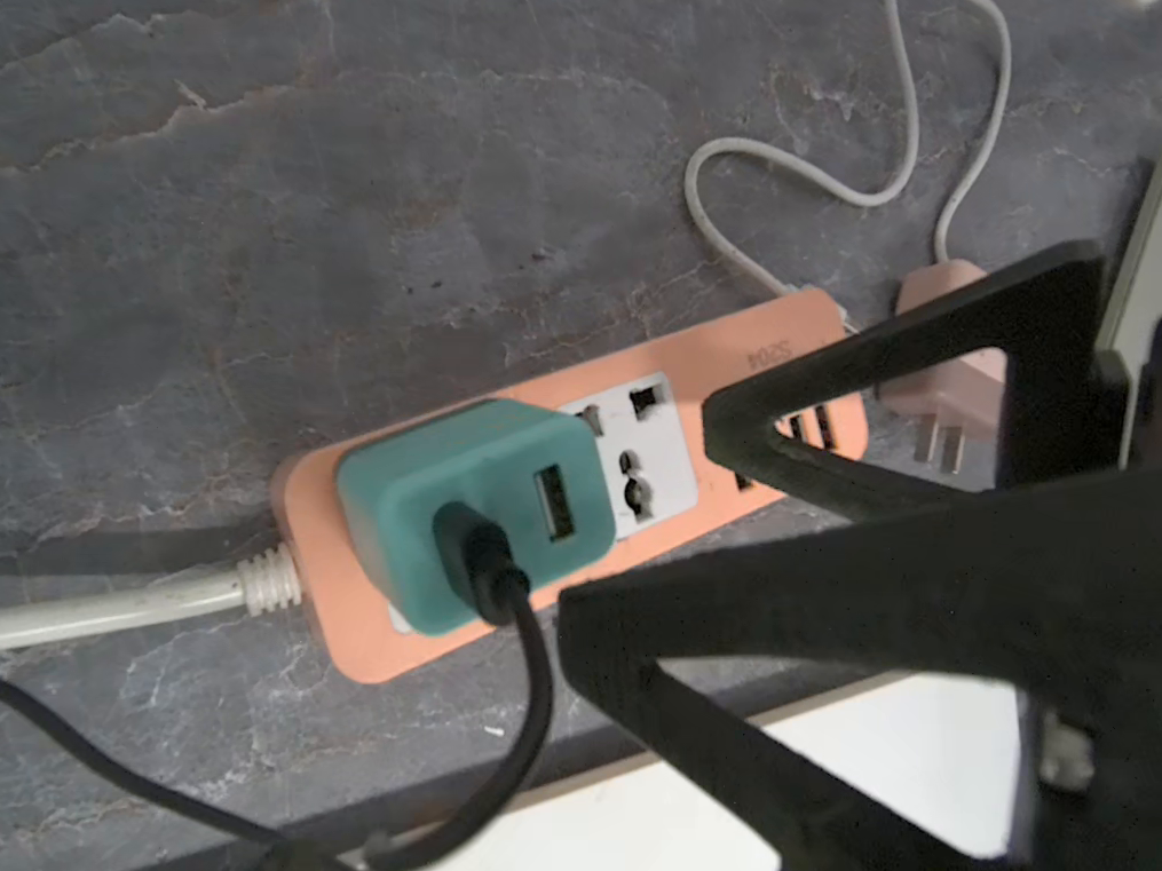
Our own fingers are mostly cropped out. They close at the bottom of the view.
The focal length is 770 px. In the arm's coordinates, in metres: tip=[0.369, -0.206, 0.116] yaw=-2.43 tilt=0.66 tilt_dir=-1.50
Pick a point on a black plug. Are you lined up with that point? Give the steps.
Black plug: at (487, 578)
Spot straight below the gripper: (363, 668)
Error right in the image ≈ 0.005 m
Error up in the image ≈ 0.030 m
Image right, in the arm's axes = (cos(yaw), sin(yaw)) = (cos(-2.43), sin(-2.43)) = (-0.757, -0.653)
Image up, in the arm's axes = (-sin(yaw), cos(yaw)) = (0.653, -0.757)
Move = error right × image right + error up × image up = 0.005 × (-0.757, -0.653) + 0.030 × (0.653, -0.757) = (0.016, -0.026) m
Goal = tip + move = (0.369, -0.206) + (0.016, -0.026) = (0.385, -0.232) m
Distance to move = √(0.016² + (-0.026)²) = 0.031 m
Lined up (within 0.02 m)? 0.031 ≥ 0.02, so no
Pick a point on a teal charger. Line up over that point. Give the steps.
Teal charger: at (510, 459)
Spot straight below the gripper: (363, 668)
Error right in the image ≈ 0.013 m
Error up in the image ≈ 0.048 m
Image right, in the arm's axes = (cos(yaw), sin(yaw)) = (cos(-2.43), sin(-2.43)) = (-0.757, -0.653)
Image up, in the arm's axes = (-sin(yaw), cos(yaw)) = (0.653, -0.757)
Move = error right × image right + error up × image up = 0.013 × (-0.757, -0.653) + 0.048 × (0.653, -0.757) = (0.022, -0.045) m
Goal = tip + move = (0.369, -0.206) + (0.022, -0.045) = (0.391, -0.251) m
Distance to move = √(0.022² + (-0.045)²) = 0.050 m
Lined up to begin with (within 0.02 m)? 0.050 ≥ 0.02, so no
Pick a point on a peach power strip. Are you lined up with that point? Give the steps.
Peach power strip: at (753, 339)
Spot straight below the gripper: (363, 668)
Error right in the image ≈ 0.095 m
Error up in the image ≈ 0.079 m
Image right, in the arm's axes = (cos(yaw), sin(yaw)) = (cos(-2.43), sin(-2.43)) = (-0.757, -0.653)
Image up, in the arm's axes = (-sin(yaw), cos(yaw)) = (0.653, -0.757)
Move = error right × image right + error up × image up = 0.095 × (-0.757, -0.653) + 0.079 × (0.653, -0.757) = (-0.020, -0.122) m
Goal = tip + move = (0.369, -0.206) + (-0.020, -0.122) = (0.349, -0.328) m
Distance to move = √((-0.020)² + (-0.122)²) = 0.124 m
Lined up (within 0.02 m)? 0.124 ≥ 0.02, so no
